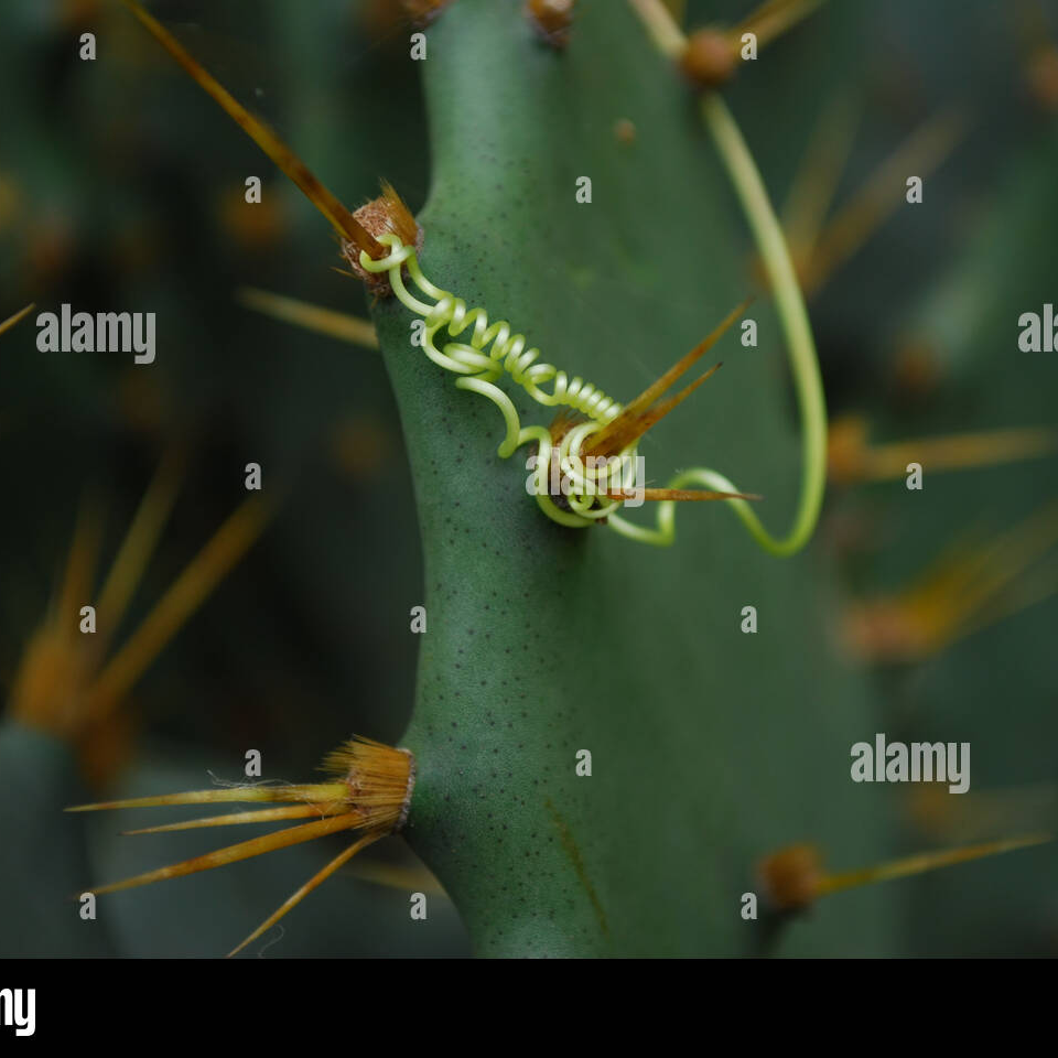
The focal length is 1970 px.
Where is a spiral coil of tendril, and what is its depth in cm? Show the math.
Location: (562, 393)
Endpoints: (362, 252), (777, 551)
Apparent size = √((777 - 362)² + (551 - 252)²) = 511 px
True size ≈ 5.0 cm
Distance from the camera = focal length · true size / apparent size = 1970 · 5.0 / 511 = 19.3 cm
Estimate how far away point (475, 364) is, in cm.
19.2
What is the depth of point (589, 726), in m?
0.21
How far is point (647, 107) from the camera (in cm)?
24.8
